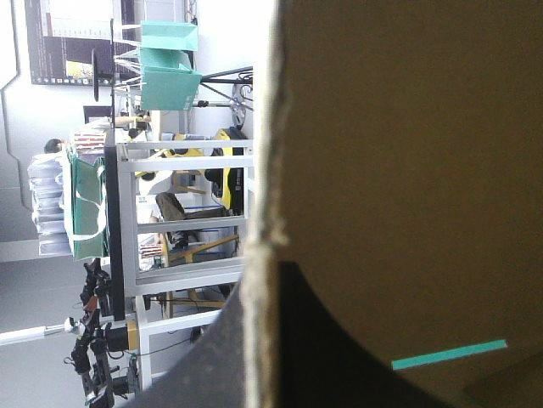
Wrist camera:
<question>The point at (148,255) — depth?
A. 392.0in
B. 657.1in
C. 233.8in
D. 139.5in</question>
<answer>D</answer>
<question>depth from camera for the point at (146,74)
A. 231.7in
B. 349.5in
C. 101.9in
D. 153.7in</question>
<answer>C</answer>
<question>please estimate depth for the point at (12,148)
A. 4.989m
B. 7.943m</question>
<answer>A</answer>
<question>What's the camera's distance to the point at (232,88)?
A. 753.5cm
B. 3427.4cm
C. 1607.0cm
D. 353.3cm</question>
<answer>D</answer>
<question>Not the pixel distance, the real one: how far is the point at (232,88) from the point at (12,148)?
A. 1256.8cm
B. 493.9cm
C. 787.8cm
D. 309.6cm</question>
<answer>D</answer>
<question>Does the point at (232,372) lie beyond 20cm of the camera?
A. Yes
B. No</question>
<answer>B</answer>
